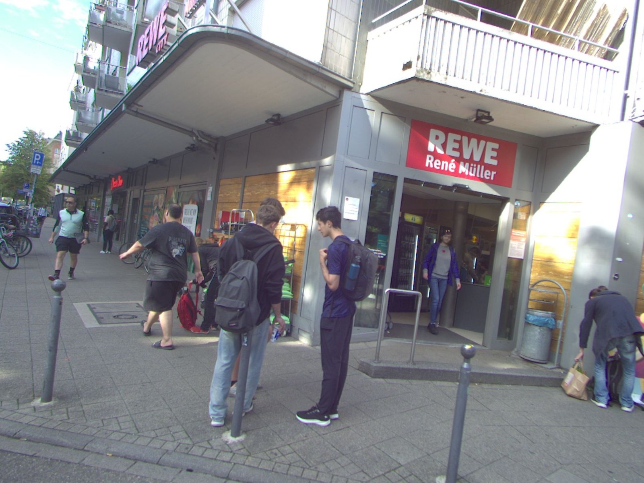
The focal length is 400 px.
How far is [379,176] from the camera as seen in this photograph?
5.73 meters

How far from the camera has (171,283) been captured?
4.74 m

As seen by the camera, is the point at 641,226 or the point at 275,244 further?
the point at 641,226

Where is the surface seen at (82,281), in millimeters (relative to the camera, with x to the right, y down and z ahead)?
(-5305, 868, 8880)

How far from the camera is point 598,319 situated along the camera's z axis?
4.69 metres

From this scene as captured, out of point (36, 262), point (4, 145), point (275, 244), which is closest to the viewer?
point (275, 244)

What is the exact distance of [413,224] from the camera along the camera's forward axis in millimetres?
8823

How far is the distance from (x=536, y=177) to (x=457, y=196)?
1.35 meters

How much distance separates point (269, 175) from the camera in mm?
7029

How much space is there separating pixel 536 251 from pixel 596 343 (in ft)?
5.83

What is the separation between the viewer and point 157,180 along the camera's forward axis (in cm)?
1301

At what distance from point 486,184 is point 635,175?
6.02ft

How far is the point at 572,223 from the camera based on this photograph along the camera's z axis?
5.79 m

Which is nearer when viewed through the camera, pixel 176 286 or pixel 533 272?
pixel 176 286

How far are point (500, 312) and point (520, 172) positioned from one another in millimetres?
2115

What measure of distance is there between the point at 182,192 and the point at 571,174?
29.5ft

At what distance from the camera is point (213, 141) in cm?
889

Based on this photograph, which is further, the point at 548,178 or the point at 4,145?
the point at 4,145

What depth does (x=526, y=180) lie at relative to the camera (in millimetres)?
6186

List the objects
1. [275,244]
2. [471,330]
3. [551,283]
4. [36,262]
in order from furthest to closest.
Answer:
[36,262] > [471,330] > [551,283] > [275,244]

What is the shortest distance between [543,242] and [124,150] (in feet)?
39.1

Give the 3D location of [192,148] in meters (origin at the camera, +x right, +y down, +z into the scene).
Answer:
(-3.22, -2.24, 10.05)

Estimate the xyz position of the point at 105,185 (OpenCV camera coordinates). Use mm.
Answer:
(-11639, -2901, 21662)
